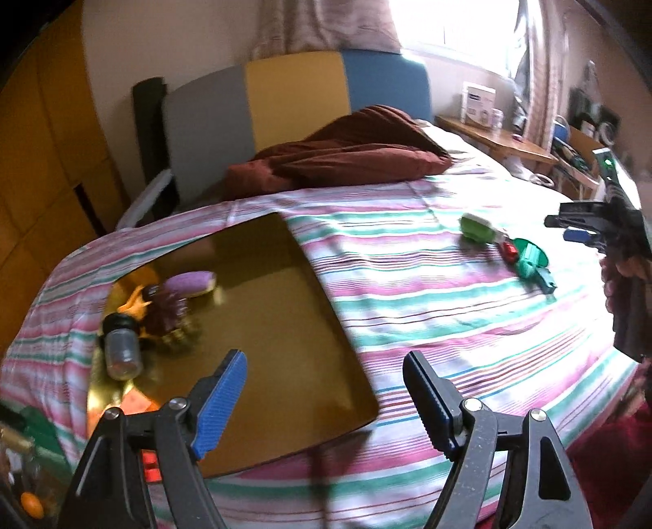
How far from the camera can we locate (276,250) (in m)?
0.343

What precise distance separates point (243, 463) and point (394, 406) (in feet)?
0.459

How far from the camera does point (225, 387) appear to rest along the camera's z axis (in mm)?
86

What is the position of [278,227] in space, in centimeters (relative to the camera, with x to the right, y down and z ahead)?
(-6.1, -7.7, 32.6)

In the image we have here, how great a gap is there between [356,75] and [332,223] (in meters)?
0.793

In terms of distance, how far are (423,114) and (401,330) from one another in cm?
101.7

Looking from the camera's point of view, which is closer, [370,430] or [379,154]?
[370,430]

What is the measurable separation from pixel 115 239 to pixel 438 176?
0.809 m

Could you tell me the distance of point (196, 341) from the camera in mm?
255

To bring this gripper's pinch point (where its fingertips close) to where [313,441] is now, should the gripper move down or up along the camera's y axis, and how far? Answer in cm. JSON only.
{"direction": "down", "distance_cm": 9.7}

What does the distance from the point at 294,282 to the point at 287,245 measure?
66 millimetres

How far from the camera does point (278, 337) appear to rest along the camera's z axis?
0.828 ft

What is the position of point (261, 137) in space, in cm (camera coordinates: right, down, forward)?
(-23.7, -56.0, 81.7)

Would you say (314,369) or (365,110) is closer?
(314,369)

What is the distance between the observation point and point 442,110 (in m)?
1.031

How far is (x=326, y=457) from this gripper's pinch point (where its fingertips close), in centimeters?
11.1

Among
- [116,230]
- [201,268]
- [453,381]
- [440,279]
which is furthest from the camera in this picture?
[116,230]

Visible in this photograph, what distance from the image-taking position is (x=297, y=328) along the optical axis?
258mm

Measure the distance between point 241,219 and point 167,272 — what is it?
6.41 inches

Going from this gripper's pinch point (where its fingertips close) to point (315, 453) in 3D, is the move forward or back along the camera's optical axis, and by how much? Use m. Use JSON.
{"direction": "forward", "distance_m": 0.039}

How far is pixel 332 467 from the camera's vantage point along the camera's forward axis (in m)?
0.161

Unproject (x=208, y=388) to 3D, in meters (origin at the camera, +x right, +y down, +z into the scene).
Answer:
(-0.043, 0.039, 0.080)

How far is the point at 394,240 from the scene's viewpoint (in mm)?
347

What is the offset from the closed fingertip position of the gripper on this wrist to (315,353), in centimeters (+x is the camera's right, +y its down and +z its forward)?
(-0.8, 3.2, 10.6)

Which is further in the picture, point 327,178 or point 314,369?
point 327,178

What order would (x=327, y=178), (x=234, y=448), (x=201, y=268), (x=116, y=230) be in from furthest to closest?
(x=116, y=230), (x=327, y=178), (x=201, y=268), (x=234, y=448)

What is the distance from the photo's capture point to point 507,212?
1.310ft
